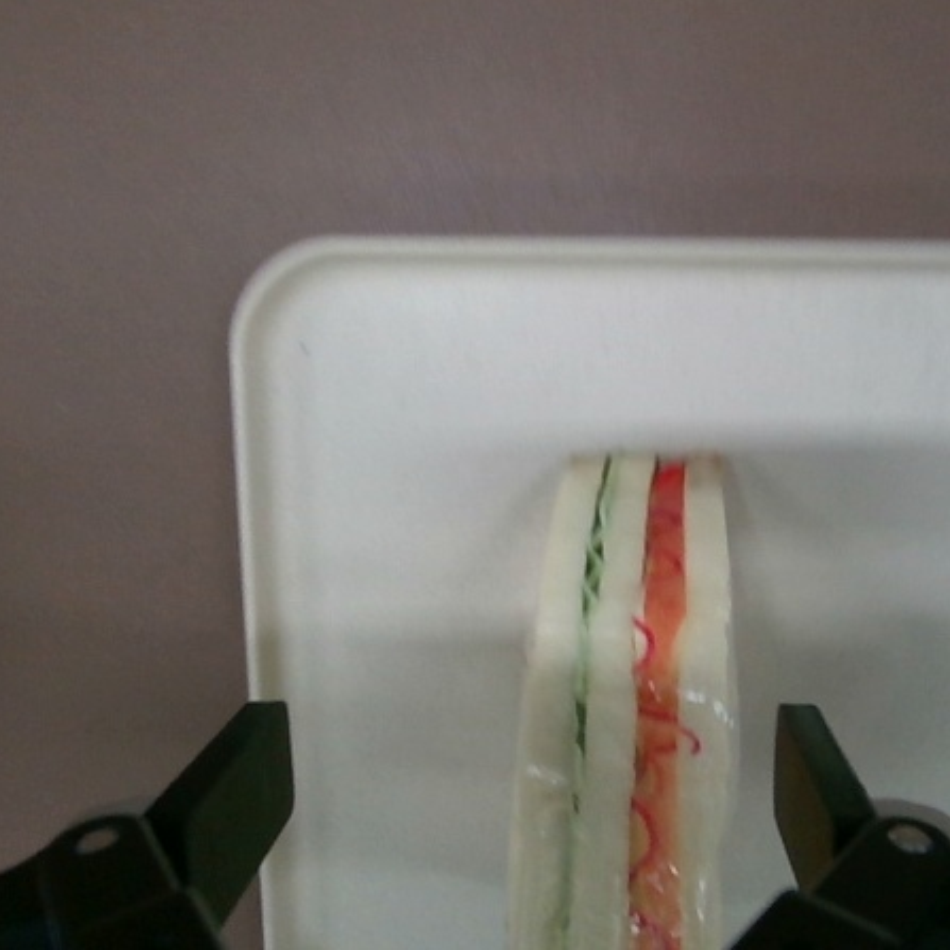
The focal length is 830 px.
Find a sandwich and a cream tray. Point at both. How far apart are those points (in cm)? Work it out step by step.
Sandwich: at (628, 696), depth: about 18.2 cm
Cream tray: at (394, 462), depth: about 25.6 cm
Offset in the image plane: about 8.6 cm
Depth offset = 25.6 - 18.2 = 7.4 cm
Straight-line distance = sqrt(offset in the image plane^2 + depth offset^2) = sqrt(8.6^2 + 7.4^2) = 11.3 cm
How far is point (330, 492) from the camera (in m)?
0.26
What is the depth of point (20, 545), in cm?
27.0
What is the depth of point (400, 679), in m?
0.27
